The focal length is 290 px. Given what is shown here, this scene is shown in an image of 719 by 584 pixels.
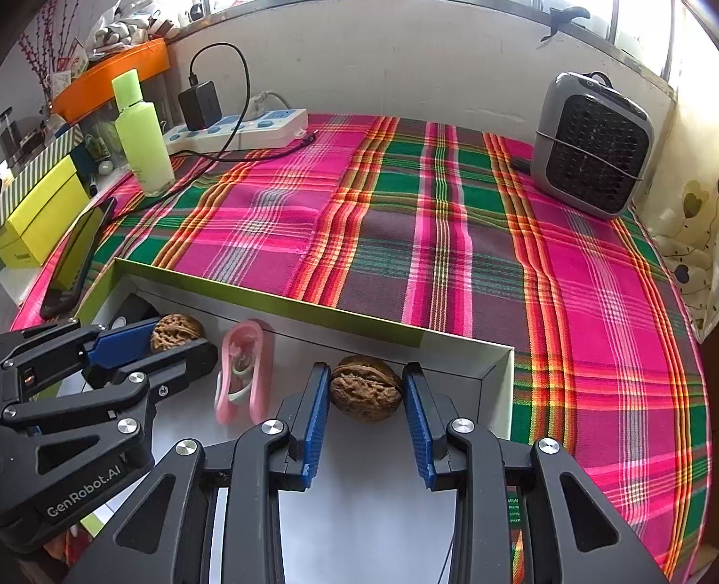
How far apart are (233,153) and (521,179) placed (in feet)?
1.061

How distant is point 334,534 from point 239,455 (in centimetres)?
6.6

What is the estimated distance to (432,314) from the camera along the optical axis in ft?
0.507

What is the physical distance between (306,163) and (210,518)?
284 millimetres

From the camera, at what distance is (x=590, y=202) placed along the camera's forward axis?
0.203 metres

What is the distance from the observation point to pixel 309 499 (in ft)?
0.324

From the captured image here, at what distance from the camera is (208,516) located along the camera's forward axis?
5.2cm

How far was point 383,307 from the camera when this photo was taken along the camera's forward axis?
15.9 centimetres

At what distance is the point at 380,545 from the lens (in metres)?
0.085

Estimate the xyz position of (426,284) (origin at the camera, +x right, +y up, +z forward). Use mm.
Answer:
(39, 4, 167)

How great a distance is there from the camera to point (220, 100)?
1.388 ft

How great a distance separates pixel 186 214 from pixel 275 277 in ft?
0.440

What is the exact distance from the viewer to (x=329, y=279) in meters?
0.172

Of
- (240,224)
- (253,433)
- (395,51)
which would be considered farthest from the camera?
(395,51)

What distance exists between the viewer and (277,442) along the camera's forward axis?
0.072m

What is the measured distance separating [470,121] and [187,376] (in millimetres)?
490

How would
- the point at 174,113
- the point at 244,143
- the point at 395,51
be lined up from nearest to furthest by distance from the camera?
1. the point at 244,143
2. the point at 395,51
3. the point at 174,113

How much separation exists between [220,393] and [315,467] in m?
0.060

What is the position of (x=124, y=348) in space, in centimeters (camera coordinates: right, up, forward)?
(-12.0, -2.8, 11.0)

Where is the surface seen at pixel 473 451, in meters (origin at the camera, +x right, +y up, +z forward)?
(0.031, -0.043, 0.065)

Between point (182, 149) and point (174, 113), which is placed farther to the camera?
point (174, 113)

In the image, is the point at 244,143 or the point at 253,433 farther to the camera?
the point at 244,143

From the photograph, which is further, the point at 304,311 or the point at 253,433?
the point at 304,311
